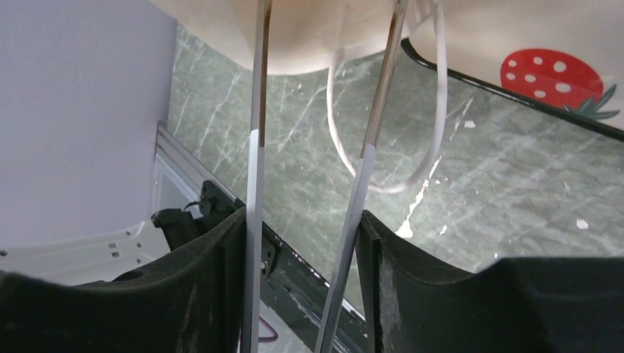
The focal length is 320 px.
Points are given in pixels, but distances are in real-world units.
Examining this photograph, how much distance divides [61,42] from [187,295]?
584 mm

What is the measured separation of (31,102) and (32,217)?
0.721ft

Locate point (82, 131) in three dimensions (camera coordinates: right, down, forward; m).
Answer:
(-0.415, -0.077, 0.557)

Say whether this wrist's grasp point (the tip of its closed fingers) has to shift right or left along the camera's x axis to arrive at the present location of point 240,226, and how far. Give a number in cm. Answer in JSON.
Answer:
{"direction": "left", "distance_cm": 2.3}

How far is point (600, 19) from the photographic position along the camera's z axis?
21.3cm

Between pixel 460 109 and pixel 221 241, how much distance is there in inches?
9.91

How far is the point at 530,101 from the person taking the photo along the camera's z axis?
0.23m

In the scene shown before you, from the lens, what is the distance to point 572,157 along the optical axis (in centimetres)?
23.6

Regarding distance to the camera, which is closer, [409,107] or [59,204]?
[409,107]

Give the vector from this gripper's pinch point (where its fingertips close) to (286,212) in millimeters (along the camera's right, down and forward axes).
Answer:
(-38, 35, 301)

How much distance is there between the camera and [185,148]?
1.982 ft

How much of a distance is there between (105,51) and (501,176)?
23.50 inches

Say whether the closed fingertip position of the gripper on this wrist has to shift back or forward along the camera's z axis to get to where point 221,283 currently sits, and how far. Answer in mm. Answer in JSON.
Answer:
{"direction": "back", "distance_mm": 61}

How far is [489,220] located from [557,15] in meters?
0.17

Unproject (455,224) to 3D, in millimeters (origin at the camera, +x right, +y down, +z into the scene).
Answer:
(130, 47, 300)

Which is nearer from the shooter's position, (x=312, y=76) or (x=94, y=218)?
(x=312, y=76)

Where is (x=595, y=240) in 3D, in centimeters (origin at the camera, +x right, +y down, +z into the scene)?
(20.7, 4.8, 23.5)

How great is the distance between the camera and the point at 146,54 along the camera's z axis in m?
0.56

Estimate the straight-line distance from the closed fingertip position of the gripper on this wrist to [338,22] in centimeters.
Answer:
12.7

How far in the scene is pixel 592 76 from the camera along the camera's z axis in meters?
0.22

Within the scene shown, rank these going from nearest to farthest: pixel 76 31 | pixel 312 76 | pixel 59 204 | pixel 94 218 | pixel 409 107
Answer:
1. pixel 409 107
2. pixel 312 76
3. pixel 76 31
4. pixel 59 204
5. pixel 94 218

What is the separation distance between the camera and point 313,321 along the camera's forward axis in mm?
439

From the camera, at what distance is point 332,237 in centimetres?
40.1

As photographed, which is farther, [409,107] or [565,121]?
[409,107]

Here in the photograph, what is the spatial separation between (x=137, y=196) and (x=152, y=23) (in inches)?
14.51

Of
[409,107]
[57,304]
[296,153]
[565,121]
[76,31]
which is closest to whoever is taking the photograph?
[57,304]

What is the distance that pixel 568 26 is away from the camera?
224 mm
